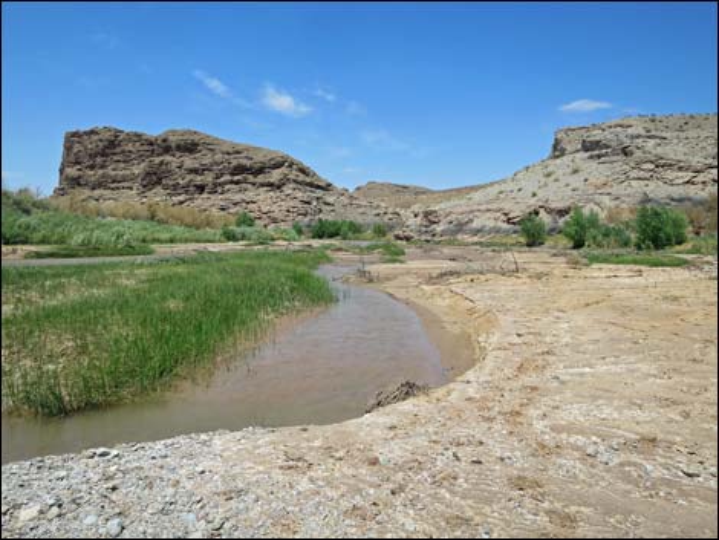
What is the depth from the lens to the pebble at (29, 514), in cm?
249.8
